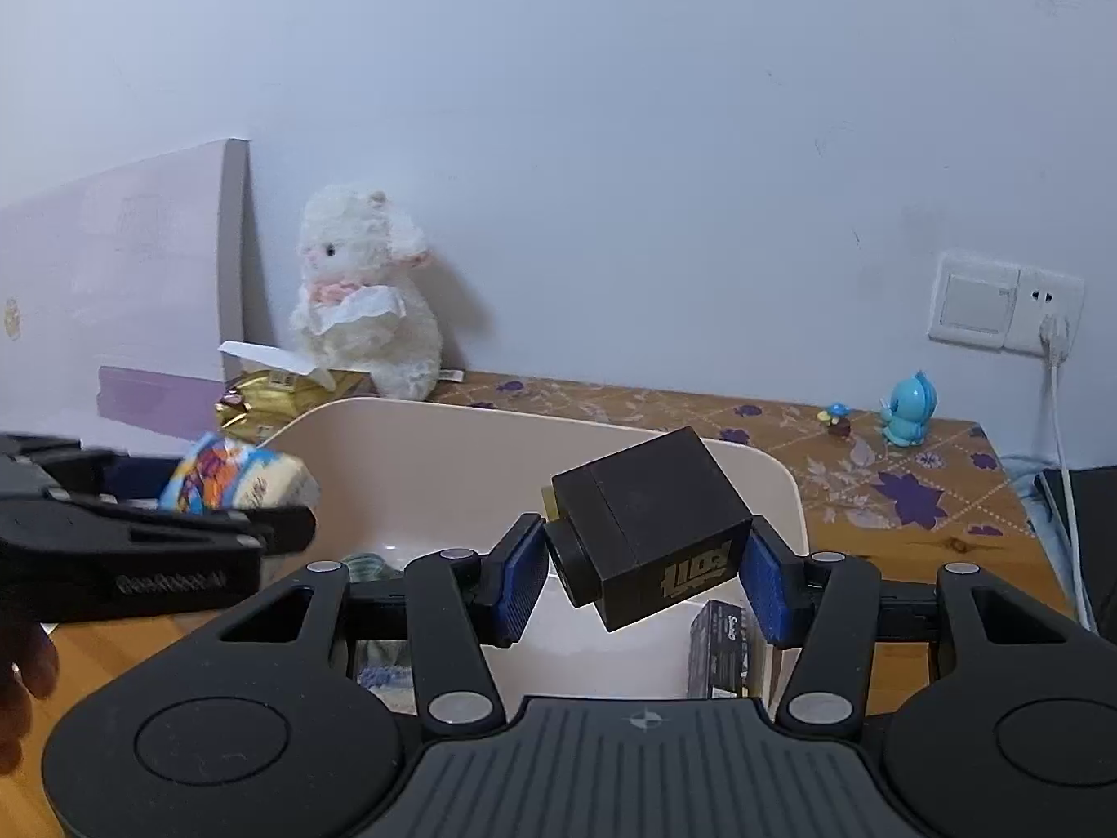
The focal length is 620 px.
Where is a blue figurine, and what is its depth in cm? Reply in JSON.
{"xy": [910, 410], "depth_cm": 52.9}
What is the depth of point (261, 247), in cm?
64.8
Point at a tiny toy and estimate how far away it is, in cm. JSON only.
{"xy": [837, 421], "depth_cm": 55.9}
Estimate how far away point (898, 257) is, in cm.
54.1
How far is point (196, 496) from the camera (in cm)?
19.4
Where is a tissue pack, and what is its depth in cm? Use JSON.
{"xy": [241, 483], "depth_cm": 20.0}
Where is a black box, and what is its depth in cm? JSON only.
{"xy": [649, 528], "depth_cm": 12.6}
